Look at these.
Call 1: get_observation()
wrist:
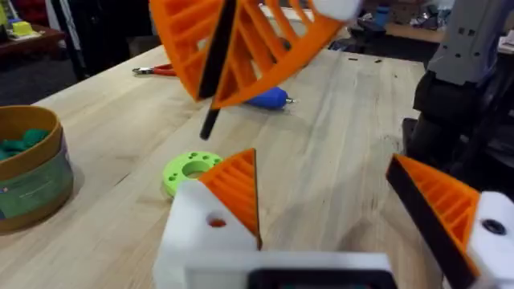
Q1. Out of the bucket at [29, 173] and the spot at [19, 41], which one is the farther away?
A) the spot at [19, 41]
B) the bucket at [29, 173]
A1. A

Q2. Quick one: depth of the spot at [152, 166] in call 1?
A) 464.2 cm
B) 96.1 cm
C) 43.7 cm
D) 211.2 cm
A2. C

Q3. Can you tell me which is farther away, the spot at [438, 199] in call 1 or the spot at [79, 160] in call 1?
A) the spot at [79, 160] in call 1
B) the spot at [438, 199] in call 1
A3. A

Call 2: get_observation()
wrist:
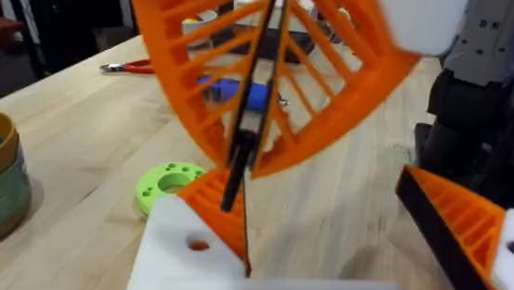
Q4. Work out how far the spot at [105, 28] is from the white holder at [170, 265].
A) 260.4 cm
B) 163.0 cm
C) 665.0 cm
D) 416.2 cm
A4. A

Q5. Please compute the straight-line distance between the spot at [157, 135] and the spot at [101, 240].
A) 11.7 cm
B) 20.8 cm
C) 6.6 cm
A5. B

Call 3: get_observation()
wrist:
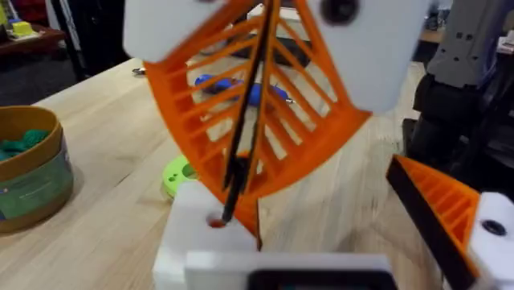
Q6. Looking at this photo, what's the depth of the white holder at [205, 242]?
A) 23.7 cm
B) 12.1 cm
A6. B

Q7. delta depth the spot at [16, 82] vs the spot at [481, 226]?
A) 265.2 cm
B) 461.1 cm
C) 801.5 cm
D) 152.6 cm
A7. A

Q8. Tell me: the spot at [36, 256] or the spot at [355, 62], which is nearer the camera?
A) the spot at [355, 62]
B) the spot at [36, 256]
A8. A

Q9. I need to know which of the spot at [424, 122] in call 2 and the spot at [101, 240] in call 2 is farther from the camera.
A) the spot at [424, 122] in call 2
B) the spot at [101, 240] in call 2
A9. A

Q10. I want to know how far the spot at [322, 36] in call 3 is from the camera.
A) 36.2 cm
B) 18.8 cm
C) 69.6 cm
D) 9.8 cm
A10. D

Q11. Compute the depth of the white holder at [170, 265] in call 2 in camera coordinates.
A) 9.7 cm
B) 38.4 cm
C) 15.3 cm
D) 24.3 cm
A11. A

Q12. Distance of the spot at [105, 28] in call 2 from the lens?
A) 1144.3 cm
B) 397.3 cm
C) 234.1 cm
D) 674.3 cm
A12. C

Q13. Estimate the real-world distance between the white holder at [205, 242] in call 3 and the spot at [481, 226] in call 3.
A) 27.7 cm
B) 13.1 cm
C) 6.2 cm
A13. B

